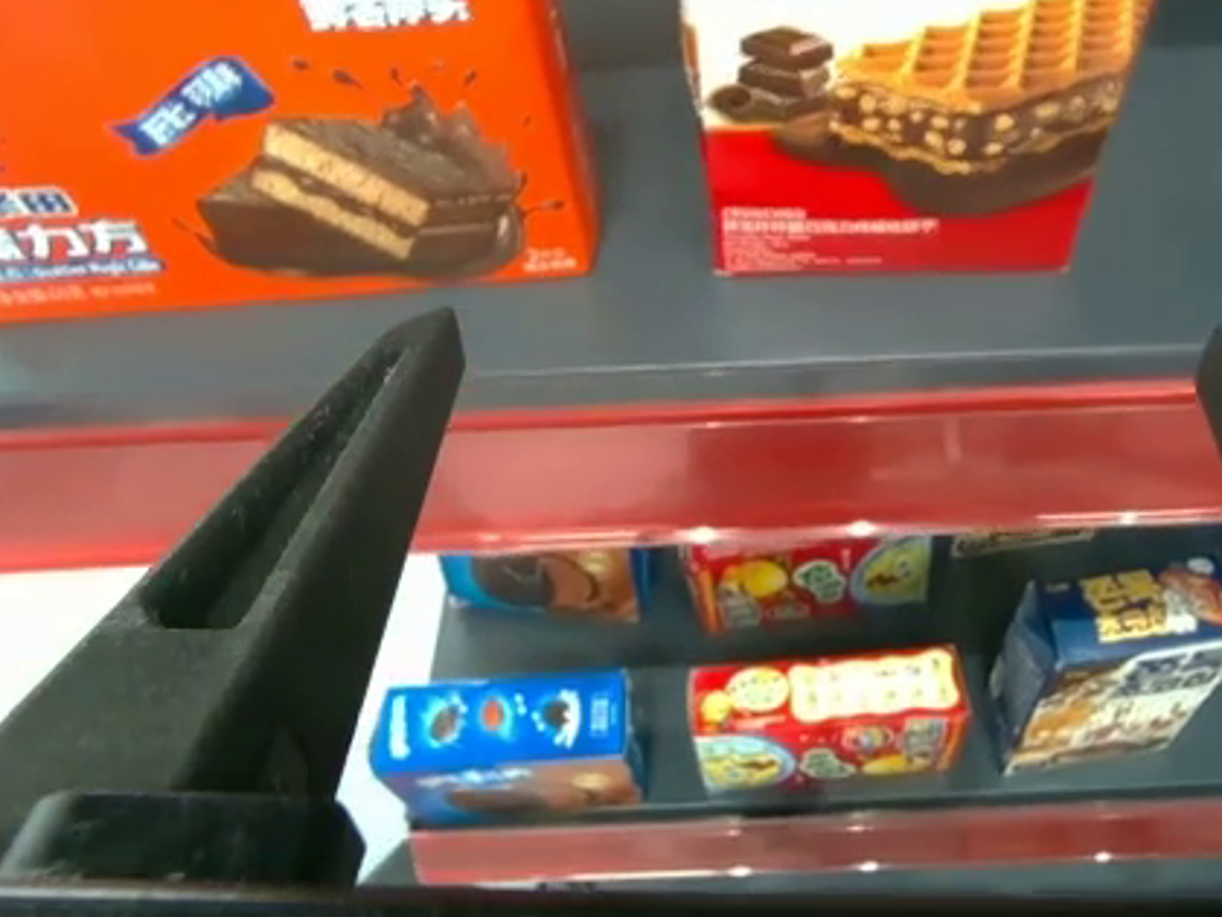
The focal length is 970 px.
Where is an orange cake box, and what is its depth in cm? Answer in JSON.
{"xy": [205, 85], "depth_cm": 19.8}
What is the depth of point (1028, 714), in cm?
45.8
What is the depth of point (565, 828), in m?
0.500
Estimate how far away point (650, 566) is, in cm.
58.2
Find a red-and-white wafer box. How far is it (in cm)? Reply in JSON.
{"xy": [915, 45], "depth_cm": 19.8}
